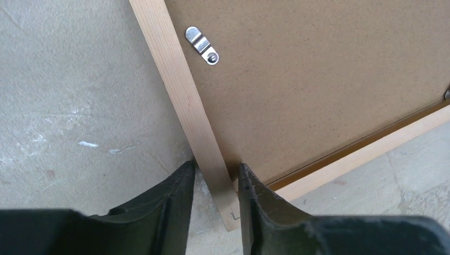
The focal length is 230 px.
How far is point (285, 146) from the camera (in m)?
0.157
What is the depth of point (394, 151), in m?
0.206
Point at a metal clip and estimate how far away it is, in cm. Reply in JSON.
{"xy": [196, 38], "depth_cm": 11.9}
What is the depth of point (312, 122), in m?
0.158
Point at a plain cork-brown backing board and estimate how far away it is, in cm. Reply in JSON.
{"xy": [331, 66], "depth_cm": 14.9}
